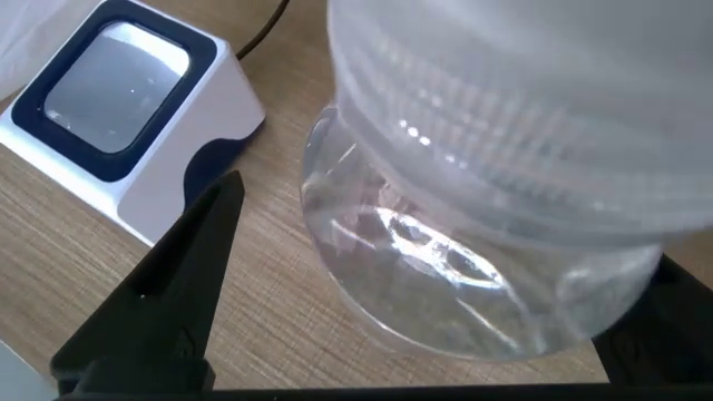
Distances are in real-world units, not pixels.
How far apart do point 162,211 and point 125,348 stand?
15.3 cm

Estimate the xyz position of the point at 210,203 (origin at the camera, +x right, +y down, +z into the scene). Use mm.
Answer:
(-41, 1, 102)

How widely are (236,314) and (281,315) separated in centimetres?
2.6

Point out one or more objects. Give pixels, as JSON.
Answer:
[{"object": "bottle", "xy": [479, 156]}]

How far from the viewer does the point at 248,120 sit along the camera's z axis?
0.758 ft

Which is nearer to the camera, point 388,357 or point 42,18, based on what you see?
point 388,357

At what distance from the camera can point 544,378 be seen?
0.625 feet

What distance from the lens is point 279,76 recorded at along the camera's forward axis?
274 millimetres

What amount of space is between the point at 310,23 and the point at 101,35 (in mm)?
149

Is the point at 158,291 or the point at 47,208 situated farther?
the point at 47,208

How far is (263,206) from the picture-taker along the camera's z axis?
0.768 feet

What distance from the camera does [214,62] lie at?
19.4cm

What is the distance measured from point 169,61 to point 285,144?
84 millimetres

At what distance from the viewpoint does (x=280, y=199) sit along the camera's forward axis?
0.773 ft

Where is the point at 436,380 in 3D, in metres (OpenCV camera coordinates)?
(0.042, 0.096, 0.190)

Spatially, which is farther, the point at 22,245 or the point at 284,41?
the point at 284,41

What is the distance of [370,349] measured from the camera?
0.199 metres

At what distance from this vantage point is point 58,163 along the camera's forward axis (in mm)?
184
